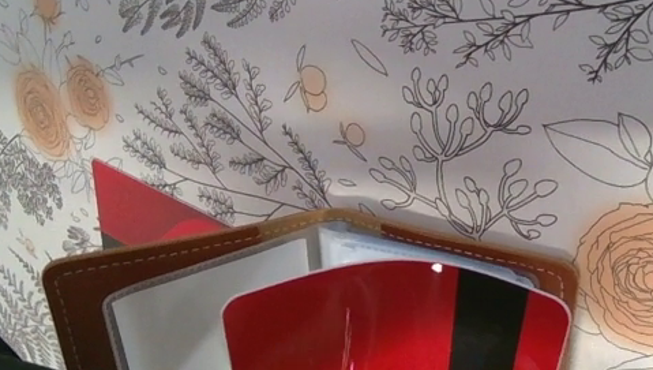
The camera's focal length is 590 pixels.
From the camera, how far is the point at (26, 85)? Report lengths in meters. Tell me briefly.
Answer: Depth: 0.278m.
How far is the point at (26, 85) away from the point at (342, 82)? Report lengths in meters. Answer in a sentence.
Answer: It's about 0.176m.
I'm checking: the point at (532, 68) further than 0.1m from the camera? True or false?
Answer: true
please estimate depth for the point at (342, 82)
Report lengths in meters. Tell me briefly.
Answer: 0.170m from the camera.
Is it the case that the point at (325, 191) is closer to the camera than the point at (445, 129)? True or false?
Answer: false
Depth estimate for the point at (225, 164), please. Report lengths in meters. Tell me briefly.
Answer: Approximately 0.212m.
